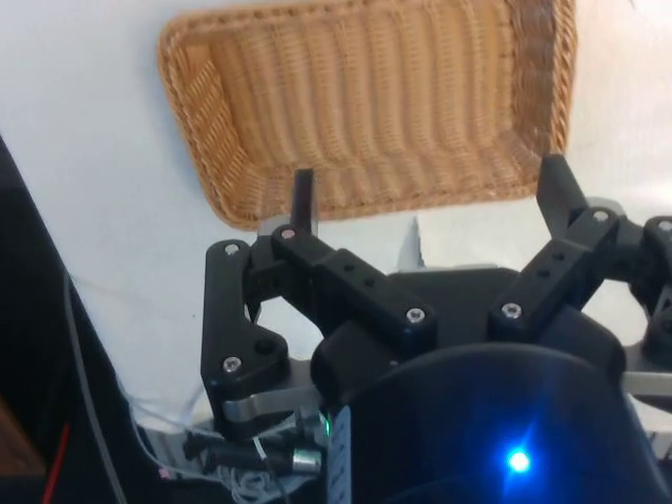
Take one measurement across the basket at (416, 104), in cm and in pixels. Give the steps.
True span ≈ 29.7 cm
Edge pixels: (178, 122), (570, 95)
Apparent span = sqrt((570 - 178)^2 + (122 - 95)^2) = 393 px
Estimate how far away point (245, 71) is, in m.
0.52
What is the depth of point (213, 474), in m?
0.94
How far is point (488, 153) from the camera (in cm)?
56.1
